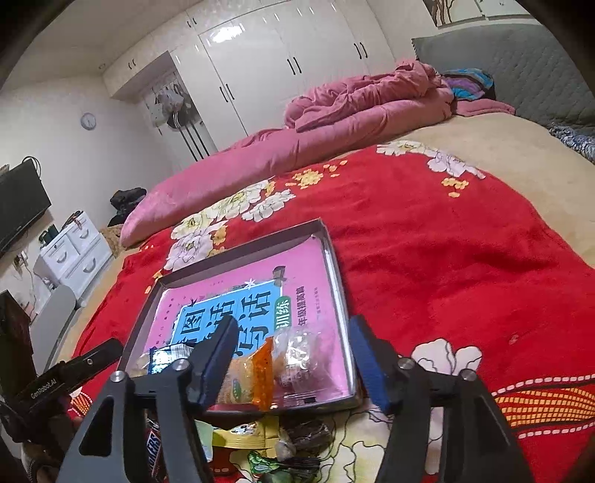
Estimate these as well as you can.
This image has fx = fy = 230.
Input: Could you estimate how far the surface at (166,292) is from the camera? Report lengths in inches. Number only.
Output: 13.8
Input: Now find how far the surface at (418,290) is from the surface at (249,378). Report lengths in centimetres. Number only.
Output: 16.7
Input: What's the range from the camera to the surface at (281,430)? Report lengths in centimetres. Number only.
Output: 12.8
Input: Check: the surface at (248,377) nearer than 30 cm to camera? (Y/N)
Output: Y
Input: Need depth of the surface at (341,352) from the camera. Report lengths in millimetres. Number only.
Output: 176
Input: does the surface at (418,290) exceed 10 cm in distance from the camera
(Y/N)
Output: Y
